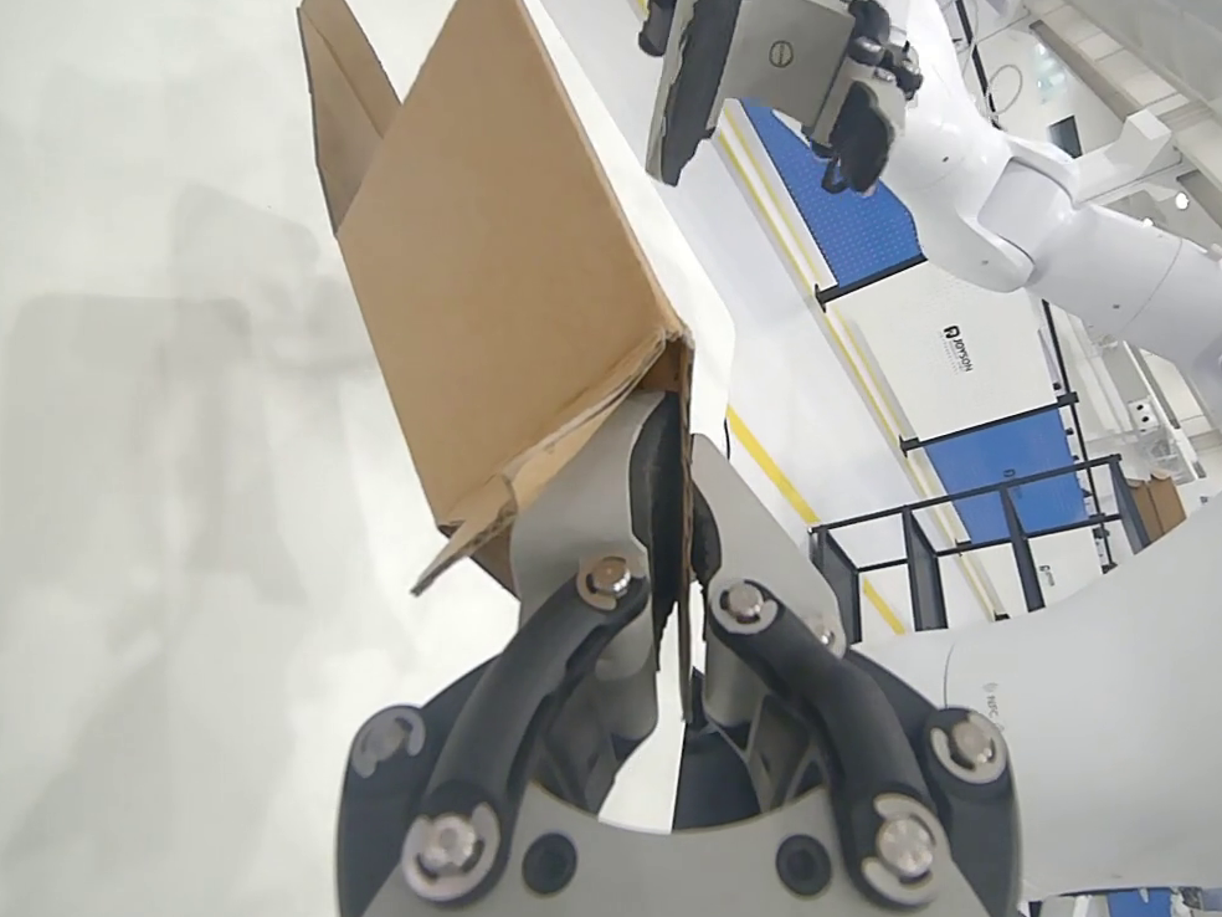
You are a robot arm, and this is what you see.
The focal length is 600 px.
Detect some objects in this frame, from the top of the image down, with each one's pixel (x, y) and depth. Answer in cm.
- blue partition panel: [858, 237], 330.0 cm
- white partition panel: [954, 354], 362.8 cm
- blue partition panel: [1026, 445], 373.5 cm
- black metal rack: [922, 559], 213.0 cm

